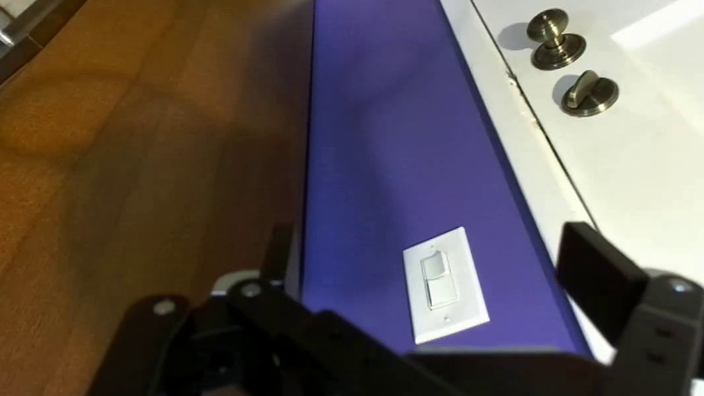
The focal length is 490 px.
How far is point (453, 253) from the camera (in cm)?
54.1
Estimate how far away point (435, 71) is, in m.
0.791
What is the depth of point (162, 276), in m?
0.448
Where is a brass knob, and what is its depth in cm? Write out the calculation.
Location: (561, 49)
Opposite edges: (534, 16), (567, 64)
Span in the image = √((567 - 534)² + (64 - 16)²) = 58 px
Actual span ≈ 7.6 cm
Distance = focal length · actual span / span in the image = 490 · 7.6 / 58 = 64.2 cm
